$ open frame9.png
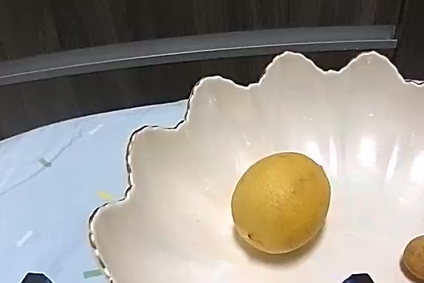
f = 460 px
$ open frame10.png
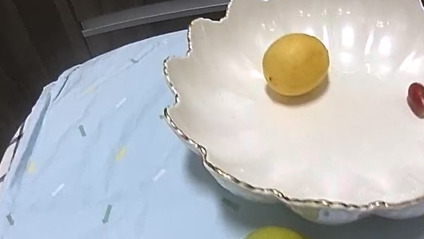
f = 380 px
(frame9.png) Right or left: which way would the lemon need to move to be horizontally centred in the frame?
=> Left.
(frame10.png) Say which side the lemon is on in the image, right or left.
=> Right.
